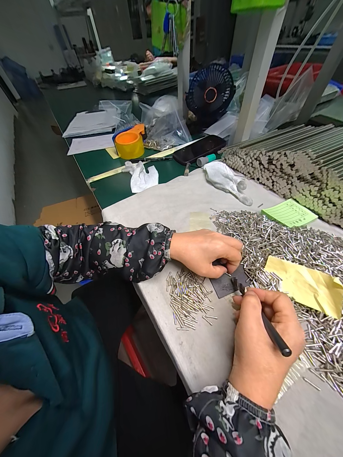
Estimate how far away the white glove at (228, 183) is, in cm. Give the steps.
Edges: (203, 166), (252, 204)
Physical span ≈ 16.1 cm
Span in pixels = √((252 − 203)² + (204 − 166)²) = 62 px
Focal length ≈ 160 px
Distance = focal length × physical span ÷ span in pixels = 160 × 16.1 ÷ 62 = 41.5 cm
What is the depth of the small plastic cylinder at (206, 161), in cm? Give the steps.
Edges: (196, 164), (215, 154)
Physical span ≈ 6.5 cm
Span in pixels = √((215 − 196)² + (164 − 154)²) = 21 px
Distance = focal length × physical span ÷ span in pixels = 160 × 6.5 ÷ 21 = 49.5 cm
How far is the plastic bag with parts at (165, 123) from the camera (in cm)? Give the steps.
Edges: (160, 97), (176, 146)
Physical span ≈ 19.5 cm
Span in pixels = √((176 − 160)² + (146 − 97)²) = 52 px
Distance = focal length × physical span ÷ span in pixels = 160 × 19.5 ÷ 52 = 60.0 cm
